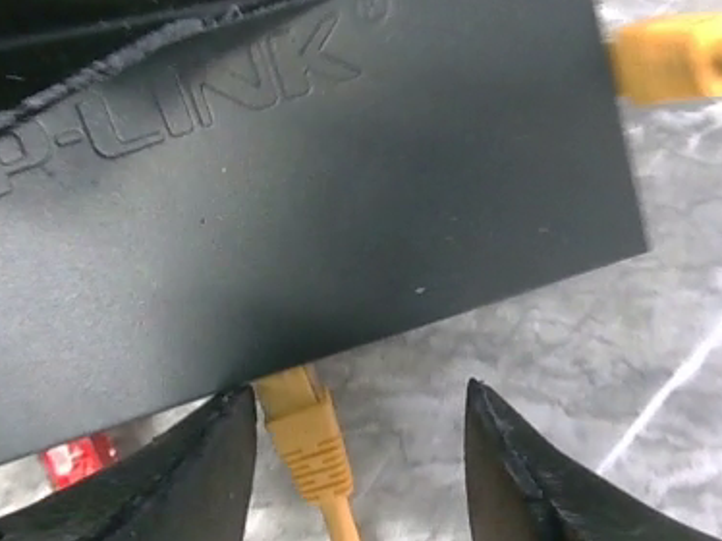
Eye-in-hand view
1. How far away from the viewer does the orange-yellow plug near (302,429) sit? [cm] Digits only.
15.2
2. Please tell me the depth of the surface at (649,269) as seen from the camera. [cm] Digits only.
16.2
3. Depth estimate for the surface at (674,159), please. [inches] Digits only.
6.2
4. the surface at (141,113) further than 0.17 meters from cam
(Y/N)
N
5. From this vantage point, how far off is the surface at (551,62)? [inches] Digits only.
5.0
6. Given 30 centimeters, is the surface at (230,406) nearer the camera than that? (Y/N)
Y
